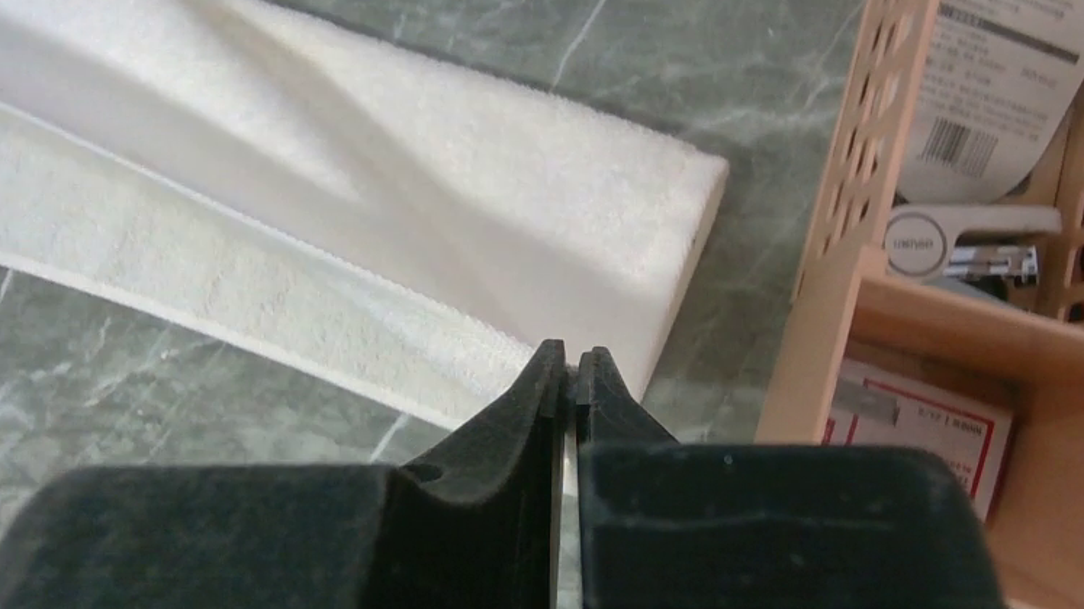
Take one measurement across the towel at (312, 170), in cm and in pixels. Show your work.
Actual size ~ 13.8 cm
Endpoints: (250, 349), (360, 34)
Size in the image = sqrt((360 - 250)**2 + (349 - 34)**2) = 334 px
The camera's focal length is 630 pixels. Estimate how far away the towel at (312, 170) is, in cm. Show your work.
Distance = focal length * actual size / size in the image = 630 * 13.8 / 334 = 26.0 cm
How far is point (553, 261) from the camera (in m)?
0.241
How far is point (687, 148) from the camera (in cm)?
24.2
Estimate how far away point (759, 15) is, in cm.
25.6
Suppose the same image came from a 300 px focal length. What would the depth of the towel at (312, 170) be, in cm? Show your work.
Distance = focal length * actual size / size in the image = 300 * 13.8 / 334 = 12.4 cm
